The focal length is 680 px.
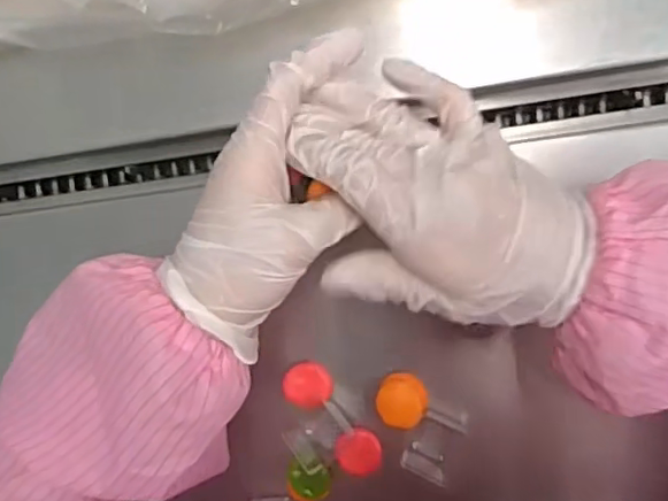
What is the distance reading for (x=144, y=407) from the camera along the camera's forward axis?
269 mm

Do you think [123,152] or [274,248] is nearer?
[274,248]

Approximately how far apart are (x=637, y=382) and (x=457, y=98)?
0.462 feet

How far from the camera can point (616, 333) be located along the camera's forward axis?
0.27m

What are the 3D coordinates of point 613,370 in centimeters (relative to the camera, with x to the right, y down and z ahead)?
(11.3, 4.9, 27.5)

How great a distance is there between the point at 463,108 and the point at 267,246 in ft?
0.35

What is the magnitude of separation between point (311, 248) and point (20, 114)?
0.27 meters

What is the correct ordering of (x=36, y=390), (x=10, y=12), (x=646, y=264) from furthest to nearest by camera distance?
(x=10, y=12) → (x=36, y=390) → (x=646, y=264)

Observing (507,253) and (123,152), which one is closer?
(507,253)

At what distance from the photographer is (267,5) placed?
372 mm

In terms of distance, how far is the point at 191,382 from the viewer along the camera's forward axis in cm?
27.5

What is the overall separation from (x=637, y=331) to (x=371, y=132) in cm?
13.5

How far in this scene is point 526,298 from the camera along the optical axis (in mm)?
280

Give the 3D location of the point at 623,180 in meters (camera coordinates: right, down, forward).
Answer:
(0.124, -0.030, 0.289)

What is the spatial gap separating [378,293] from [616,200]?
0.350 ft

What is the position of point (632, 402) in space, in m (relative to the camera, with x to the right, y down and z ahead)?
(0.123, 0.063, 0.279)

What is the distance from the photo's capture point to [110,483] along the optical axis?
0.27 metres

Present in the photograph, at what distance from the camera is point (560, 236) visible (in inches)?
10.93

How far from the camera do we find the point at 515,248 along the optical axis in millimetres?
273

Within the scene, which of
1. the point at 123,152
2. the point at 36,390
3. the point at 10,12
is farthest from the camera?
the point at 123,152

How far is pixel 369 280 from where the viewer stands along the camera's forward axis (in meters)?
0.28

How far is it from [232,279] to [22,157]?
0.26 metres

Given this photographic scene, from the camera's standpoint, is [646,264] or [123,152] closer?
[646,264]
